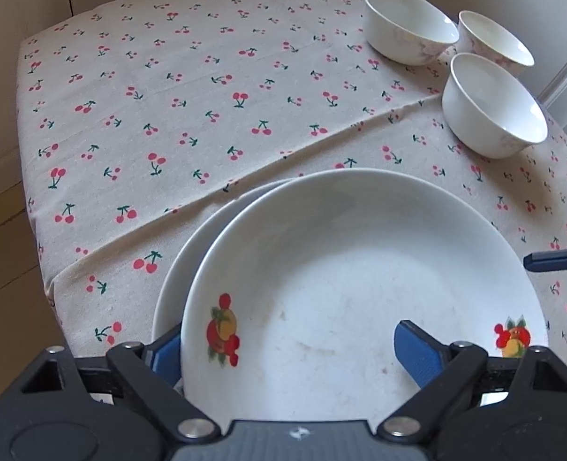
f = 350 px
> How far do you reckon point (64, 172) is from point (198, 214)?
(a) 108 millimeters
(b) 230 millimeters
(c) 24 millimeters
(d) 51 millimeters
(a)
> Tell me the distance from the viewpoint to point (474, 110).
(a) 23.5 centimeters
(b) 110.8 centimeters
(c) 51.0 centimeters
(a)
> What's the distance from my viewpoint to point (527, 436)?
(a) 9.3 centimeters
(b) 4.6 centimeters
(b)
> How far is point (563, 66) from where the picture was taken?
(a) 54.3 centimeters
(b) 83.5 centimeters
(a)
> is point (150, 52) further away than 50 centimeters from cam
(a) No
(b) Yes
(a)
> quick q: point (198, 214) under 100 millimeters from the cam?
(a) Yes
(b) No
(b)
